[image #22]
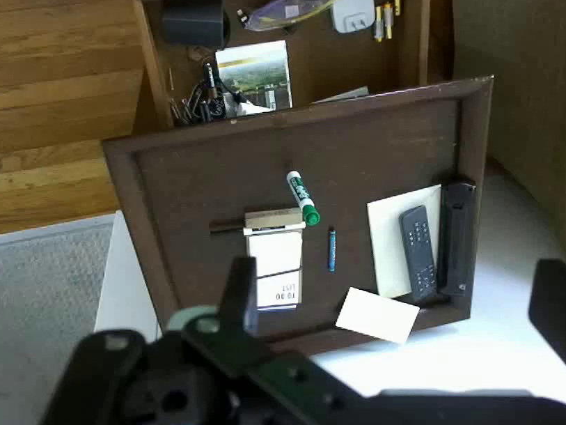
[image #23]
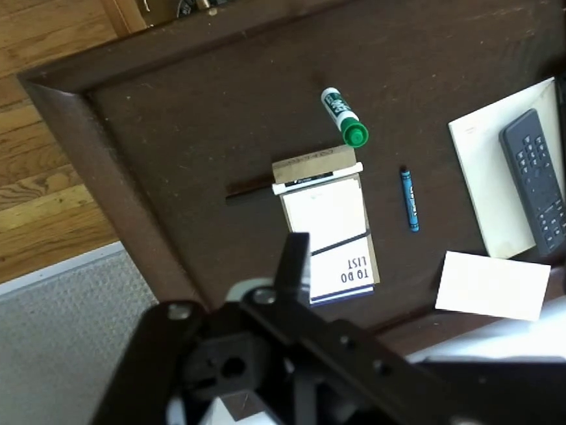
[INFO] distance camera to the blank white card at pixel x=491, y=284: 22 inches
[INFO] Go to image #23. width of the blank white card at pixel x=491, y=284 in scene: 3 inches
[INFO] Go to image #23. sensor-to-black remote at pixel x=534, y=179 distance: 19 inches
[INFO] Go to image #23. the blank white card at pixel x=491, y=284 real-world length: 5 inches
